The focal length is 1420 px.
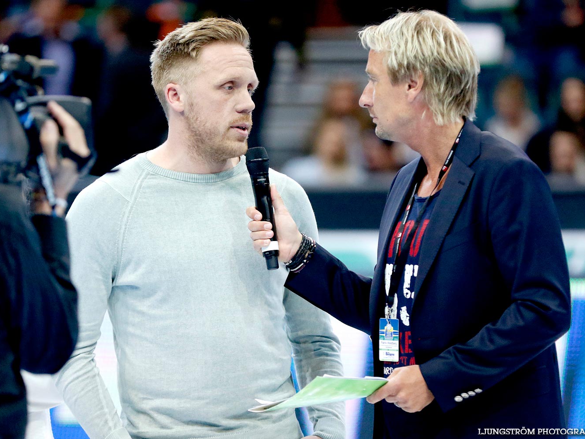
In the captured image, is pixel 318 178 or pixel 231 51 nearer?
pixel 231 51

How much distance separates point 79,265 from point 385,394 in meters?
0.92

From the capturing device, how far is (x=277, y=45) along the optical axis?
14383 millimetres

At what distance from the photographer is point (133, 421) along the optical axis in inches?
155

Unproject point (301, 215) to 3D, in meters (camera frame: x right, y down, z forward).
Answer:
(0.03, -0.01, 4.48)

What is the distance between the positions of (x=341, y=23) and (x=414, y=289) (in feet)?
39.1

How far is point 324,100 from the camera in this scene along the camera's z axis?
14.0m

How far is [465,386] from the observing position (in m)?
3.62

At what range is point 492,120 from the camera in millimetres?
12892

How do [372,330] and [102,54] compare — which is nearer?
[372,330]

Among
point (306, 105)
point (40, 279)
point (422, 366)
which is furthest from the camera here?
point (306, 105)

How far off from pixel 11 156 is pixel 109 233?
962 millimetres

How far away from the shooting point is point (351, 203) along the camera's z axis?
304 inches

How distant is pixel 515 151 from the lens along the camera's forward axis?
3781mm

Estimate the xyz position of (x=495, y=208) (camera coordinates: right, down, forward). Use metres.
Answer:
(0.52, -0.03, 3.65)

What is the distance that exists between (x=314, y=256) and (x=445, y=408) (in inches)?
32.6

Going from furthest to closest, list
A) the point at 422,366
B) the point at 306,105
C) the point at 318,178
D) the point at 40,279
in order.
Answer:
the point at 306,105, the point at 318,178, the point at 422,366, the point at 40,279

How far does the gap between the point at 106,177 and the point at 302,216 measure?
27.1 inches

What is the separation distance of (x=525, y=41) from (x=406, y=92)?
412 inches

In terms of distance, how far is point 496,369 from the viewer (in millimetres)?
3570

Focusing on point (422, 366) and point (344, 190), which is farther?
point (344, 190)

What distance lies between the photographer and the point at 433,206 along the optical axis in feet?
13.1

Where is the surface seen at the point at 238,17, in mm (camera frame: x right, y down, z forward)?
(-456, -1690, 11939)
